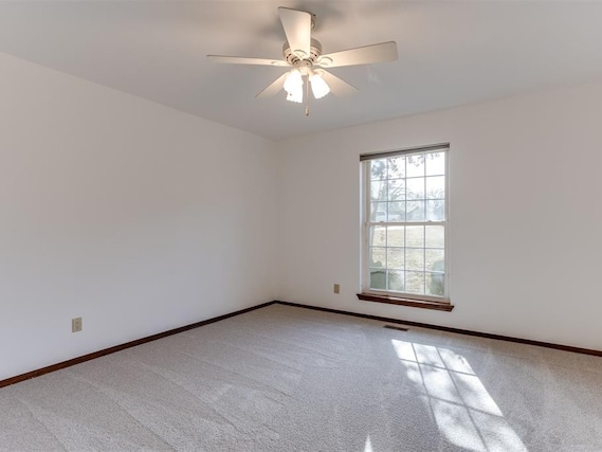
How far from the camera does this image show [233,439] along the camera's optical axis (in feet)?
5.73

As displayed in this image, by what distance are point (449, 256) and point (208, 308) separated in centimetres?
272

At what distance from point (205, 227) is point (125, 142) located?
1200 millimetres

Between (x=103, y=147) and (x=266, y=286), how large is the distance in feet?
8.61

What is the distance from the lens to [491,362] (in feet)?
8.65

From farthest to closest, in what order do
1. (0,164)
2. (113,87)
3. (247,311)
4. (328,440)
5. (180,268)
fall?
(247,311) > (180,268) > (113,87) > (0,164) > (328,440)

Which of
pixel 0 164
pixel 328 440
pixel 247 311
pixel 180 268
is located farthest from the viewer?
pixel 247 311

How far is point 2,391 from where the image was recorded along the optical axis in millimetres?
2268

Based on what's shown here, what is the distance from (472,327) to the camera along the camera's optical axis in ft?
10.9

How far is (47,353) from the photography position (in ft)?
8.50

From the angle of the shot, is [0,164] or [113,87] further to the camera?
[113,87]

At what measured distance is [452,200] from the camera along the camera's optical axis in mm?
3449

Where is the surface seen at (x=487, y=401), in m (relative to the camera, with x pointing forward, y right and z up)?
(2.07, 1.17, -1.10)

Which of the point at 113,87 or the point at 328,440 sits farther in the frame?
the point at 113,87

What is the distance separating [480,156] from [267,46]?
2.33 metres

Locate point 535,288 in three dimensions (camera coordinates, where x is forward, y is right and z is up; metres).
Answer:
(3.04, 2.17, -0.58)

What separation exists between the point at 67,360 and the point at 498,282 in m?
3.85

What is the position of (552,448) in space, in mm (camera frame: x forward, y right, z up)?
(1634, 1251, -1103)

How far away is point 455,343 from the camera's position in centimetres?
308

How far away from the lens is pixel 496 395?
7.02ft

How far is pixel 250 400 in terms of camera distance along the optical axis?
83.7 inches

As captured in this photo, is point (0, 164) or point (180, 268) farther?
point (180, 268)

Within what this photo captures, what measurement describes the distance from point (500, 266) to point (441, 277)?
60 cm
